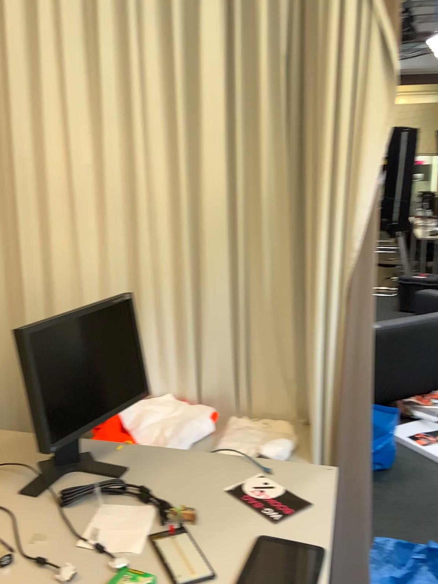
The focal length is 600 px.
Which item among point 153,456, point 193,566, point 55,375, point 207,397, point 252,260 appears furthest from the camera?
point 207,397

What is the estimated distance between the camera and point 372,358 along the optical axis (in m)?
3.99

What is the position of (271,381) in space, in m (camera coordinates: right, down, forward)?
(0.20, 0.34, 2.30)

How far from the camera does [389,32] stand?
1807 millimetres

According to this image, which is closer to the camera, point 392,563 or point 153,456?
point 153,456

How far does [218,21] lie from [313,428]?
4.54 ft

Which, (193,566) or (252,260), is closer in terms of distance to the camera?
(193,566)

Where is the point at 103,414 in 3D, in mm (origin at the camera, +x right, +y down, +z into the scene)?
(-363, 384, 1878)

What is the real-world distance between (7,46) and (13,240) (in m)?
0.69

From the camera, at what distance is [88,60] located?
2.08m

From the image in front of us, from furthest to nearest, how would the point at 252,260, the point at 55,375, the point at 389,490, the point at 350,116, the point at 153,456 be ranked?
the point at 389,490, the point at 252,260, the point at 153,456, the point at 350,116, the point at 55,375

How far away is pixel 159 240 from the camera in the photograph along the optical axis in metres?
2.22

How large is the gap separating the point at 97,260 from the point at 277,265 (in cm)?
68

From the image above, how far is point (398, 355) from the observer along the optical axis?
4108 millimetres

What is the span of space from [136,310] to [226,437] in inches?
23.5

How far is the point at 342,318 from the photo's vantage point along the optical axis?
1907 mm

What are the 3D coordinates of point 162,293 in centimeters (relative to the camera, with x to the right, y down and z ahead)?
(-22, 1, 230)

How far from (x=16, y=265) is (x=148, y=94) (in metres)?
0.82

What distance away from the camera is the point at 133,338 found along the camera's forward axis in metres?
2.03

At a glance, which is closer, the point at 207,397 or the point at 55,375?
the point at 55,375

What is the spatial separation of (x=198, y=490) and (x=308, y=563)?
17.7 inches

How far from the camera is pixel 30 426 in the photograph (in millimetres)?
1818

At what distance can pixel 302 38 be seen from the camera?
1.89 m
